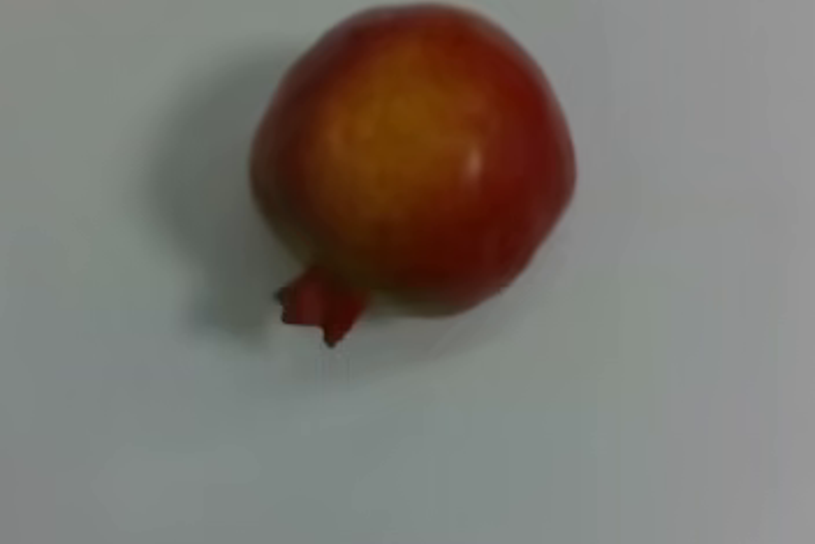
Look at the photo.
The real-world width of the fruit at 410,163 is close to 76 mm.
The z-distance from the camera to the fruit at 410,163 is 314 mm.
